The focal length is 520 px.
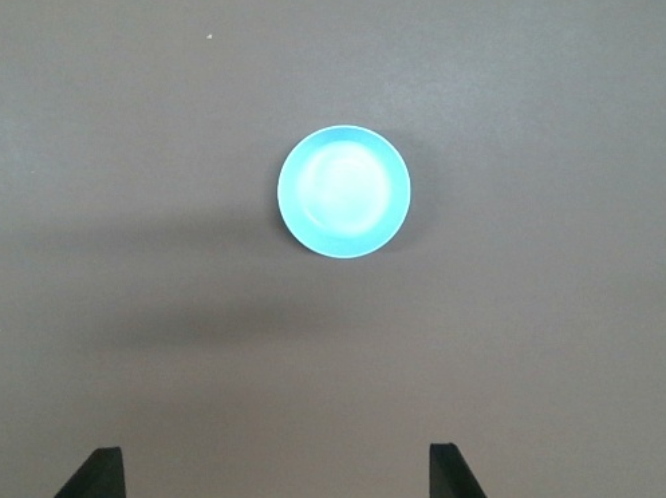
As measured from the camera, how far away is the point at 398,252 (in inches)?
20.66

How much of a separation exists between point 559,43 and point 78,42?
1.481 ft

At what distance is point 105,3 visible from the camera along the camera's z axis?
48.3 cm

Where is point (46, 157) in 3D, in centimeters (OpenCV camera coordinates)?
(-28.7, -9.2, 50.7)

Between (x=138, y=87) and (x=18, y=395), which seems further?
(x=18, y=395)

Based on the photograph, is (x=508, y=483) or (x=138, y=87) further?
(x=508, y=483)

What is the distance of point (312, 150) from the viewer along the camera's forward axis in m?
0.488

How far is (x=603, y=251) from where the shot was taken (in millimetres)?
523

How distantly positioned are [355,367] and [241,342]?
0.123 meters

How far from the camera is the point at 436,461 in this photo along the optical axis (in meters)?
0.135

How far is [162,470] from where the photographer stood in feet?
1.866

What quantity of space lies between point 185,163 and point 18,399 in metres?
0.328

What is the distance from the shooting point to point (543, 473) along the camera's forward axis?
0.566m

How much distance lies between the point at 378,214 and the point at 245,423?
26.9 centimetres

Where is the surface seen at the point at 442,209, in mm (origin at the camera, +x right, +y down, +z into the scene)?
(108, -39, 517)

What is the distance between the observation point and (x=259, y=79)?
496 millimetres

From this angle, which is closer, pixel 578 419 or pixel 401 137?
pixel 401 137

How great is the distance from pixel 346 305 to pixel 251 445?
0.628 feet

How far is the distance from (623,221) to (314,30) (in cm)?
35.1

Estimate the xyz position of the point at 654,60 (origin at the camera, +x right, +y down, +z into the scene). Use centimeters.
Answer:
(29.5, -17.3, 49.1)

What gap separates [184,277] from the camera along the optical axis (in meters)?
0.529
